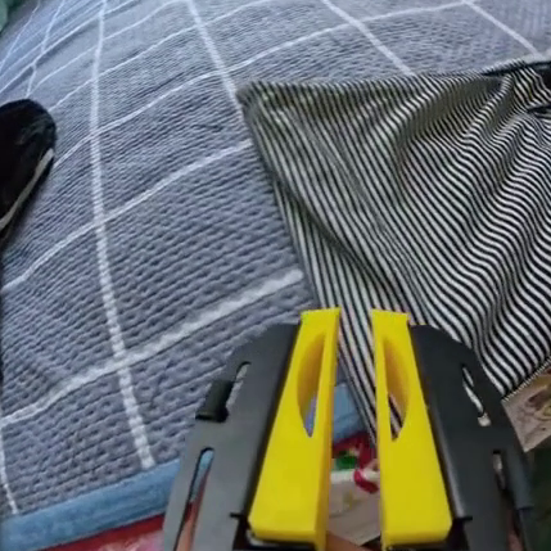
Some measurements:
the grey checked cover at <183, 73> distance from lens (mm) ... 461
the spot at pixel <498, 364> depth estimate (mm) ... 198
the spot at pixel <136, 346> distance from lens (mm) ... 298
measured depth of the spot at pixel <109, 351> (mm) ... 303
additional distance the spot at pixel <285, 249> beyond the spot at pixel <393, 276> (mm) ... 46
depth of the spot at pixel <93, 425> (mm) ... 277
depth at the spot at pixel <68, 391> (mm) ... 298
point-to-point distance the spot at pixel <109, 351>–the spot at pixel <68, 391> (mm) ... 59
